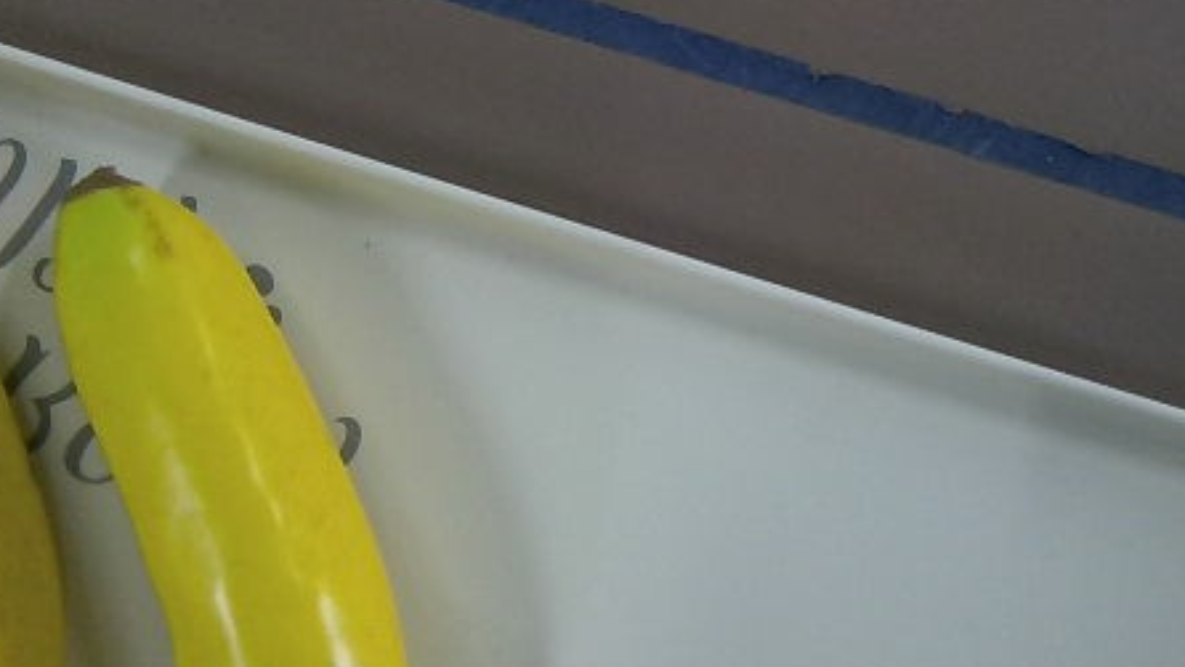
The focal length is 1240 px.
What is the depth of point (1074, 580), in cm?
27.0
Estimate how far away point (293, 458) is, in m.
0.243
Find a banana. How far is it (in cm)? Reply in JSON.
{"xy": [237, 490], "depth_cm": 23.7}
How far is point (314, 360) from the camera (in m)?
0.275
